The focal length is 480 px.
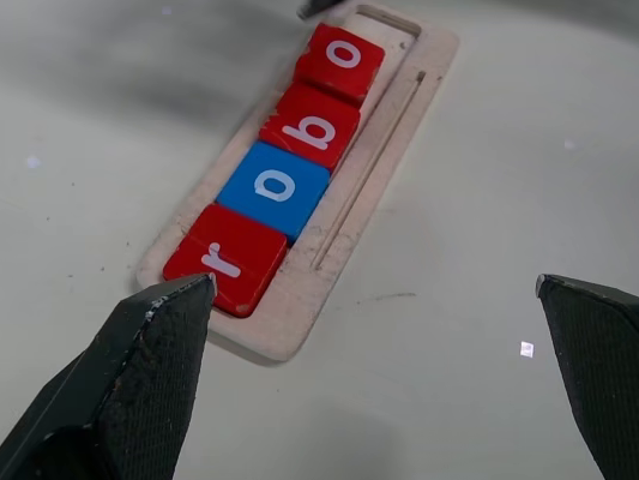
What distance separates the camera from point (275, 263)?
0.510ft

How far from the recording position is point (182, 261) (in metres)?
0.153

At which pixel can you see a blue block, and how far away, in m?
(273,187), 0.167 m

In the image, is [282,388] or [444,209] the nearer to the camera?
[282,388]

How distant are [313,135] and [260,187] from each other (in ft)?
0.098

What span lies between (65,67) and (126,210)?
74 mm

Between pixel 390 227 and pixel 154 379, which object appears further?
pixel 390 227

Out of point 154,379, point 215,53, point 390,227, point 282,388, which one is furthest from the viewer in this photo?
point 215,53

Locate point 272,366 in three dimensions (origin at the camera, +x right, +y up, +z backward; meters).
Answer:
(-0.014, -0.039, -0.145)

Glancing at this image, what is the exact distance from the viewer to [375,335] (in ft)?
0.499

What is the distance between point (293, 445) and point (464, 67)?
0.562ft

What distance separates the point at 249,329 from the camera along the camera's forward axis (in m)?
0.148

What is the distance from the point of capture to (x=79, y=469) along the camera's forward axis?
58 millimetres

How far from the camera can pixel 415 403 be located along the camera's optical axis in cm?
14.2

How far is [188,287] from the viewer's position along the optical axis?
0.291 feet

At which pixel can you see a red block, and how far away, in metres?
(224, 258), 0.154 metres

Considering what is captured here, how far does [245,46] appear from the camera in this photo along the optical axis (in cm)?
20.9

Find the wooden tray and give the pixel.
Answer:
(365,165)

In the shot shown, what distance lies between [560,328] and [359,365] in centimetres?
7.1

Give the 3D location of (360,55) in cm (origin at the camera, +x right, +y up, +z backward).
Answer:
(1.7, 7.5, -19.4)
